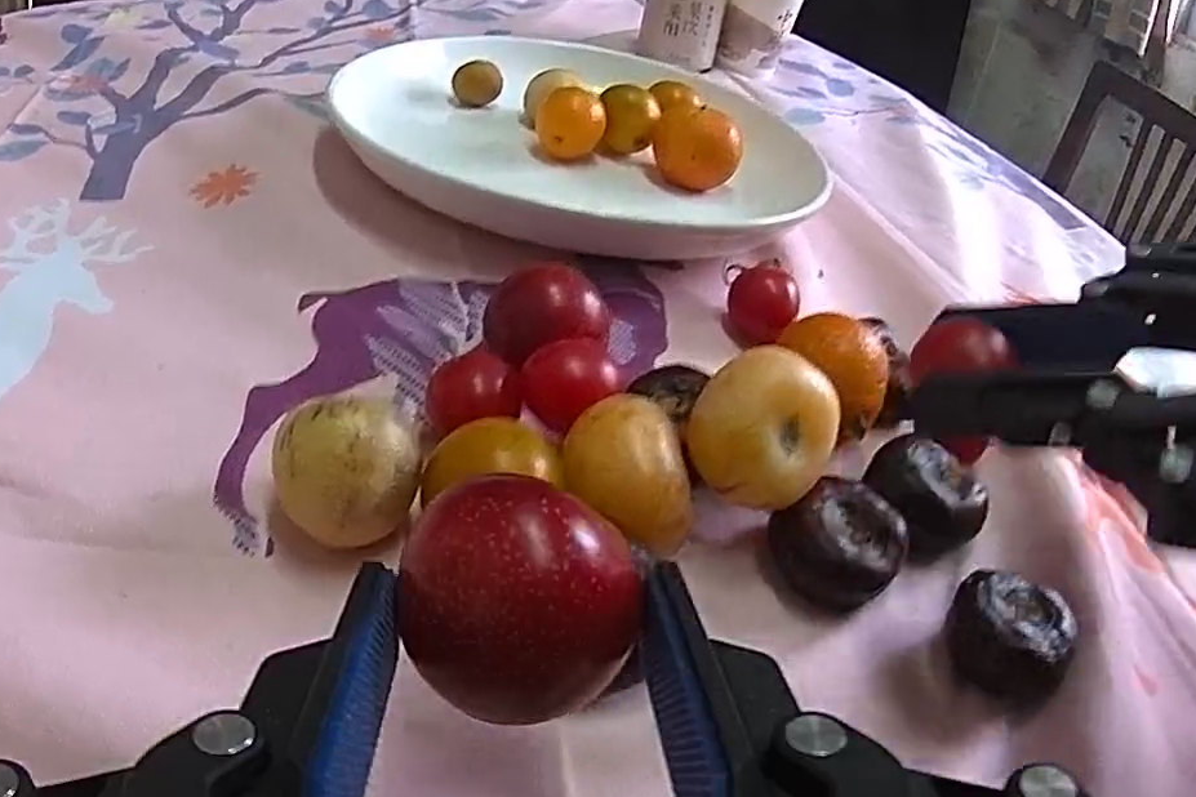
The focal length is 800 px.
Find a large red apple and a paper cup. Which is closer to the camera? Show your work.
Large red apple: pixel (523, 593), depth ≈ 10.6 cm
Paper cup: pixel (764, 22), depth ≈ 57.9 cm
Depths: 10.6 < 57.9
Closer: large red apple
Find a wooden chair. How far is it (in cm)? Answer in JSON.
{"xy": [1174, 161], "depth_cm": 73.6}
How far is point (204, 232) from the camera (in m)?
0.316
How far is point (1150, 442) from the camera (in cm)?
11.7
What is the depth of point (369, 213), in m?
0.341
